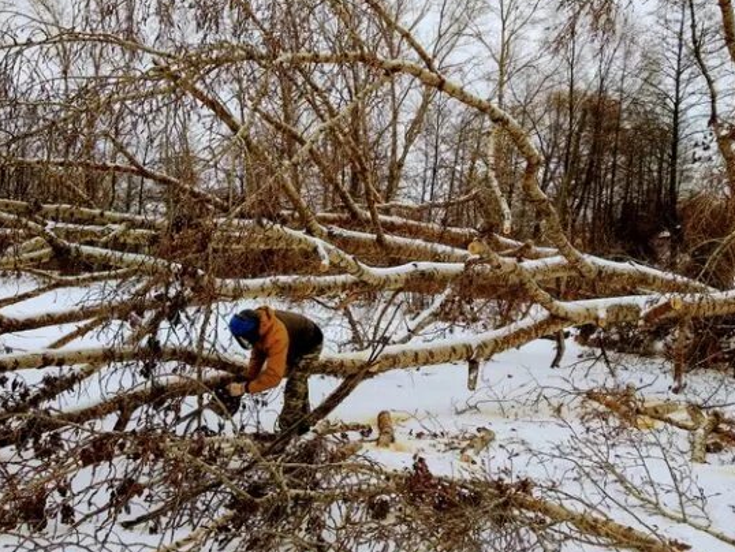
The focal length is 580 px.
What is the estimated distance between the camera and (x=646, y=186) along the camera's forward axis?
23961 millimetres

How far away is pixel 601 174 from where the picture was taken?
918 inches

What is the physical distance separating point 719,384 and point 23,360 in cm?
719

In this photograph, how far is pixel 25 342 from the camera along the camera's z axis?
9.20 metres

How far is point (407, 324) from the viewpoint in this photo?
6.32 metres

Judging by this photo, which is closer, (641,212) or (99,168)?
(99,168)

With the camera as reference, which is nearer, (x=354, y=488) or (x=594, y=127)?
(x=354, y=488)

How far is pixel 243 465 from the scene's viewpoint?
376cm

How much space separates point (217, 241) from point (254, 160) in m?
0.35

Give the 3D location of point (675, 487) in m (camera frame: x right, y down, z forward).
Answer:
(1.96, 1.34, 3.60)

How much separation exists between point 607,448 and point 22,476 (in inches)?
157

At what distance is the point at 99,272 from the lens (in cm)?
390

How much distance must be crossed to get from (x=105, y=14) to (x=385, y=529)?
266cm

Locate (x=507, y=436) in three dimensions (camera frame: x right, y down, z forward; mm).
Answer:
(1249, 1425, 5122)

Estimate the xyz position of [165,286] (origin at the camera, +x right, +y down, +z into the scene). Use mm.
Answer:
(-748, 37, 2234)

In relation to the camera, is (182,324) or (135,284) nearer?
(182,324)

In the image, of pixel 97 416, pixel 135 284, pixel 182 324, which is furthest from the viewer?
pixel 97 416

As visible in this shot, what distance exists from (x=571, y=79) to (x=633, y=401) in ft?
51.2

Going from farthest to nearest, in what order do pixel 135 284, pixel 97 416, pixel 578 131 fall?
1. pixel 578 131
2. pixel 97 416
3. pixel 135 284

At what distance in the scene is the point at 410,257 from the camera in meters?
4.79

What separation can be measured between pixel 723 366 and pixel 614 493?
14.8 feet

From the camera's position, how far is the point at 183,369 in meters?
3.45

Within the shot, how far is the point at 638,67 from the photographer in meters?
19.4
